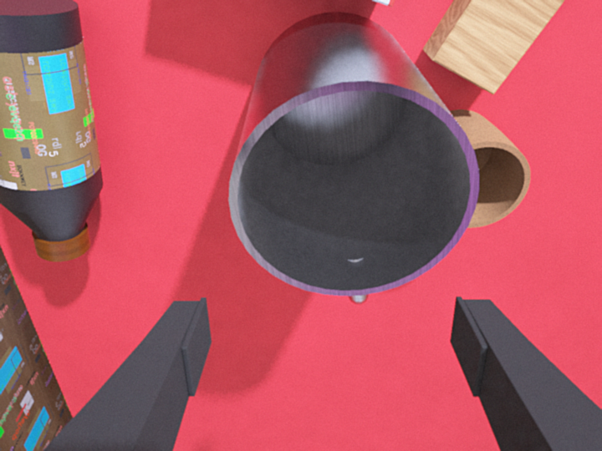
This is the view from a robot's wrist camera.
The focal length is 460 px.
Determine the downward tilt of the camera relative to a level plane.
Approximately 56°.

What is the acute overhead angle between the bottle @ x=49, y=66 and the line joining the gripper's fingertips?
Approximately 82°.

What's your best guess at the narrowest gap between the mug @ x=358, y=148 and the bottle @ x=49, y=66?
Approximately 8 cm.

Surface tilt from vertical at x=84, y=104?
Approximately 7°.

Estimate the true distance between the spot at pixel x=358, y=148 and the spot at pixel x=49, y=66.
Approximately 16 cm.

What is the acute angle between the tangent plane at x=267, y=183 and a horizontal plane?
Approximately 90°.

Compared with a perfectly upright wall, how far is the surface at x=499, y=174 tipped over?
Approximately 2°.

